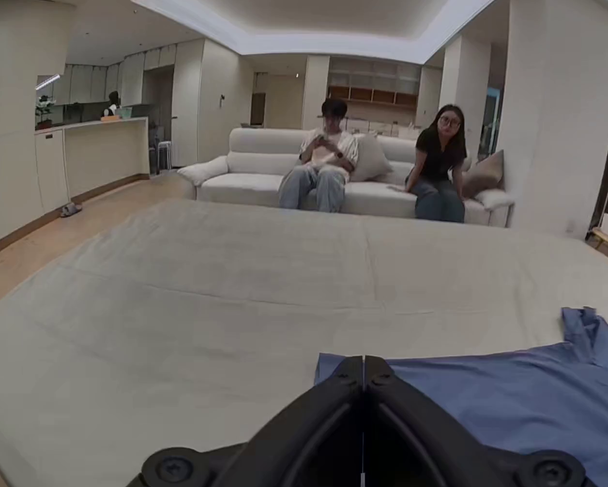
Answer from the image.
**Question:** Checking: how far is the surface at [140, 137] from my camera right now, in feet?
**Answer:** 12.1 ft from the camera.

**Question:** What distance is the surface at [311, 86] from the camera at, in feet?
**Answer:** Roughly 16.9 ft from the viewpoint.

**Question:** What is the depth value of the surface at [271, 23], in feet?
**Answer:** It's about 12.4 ft away.

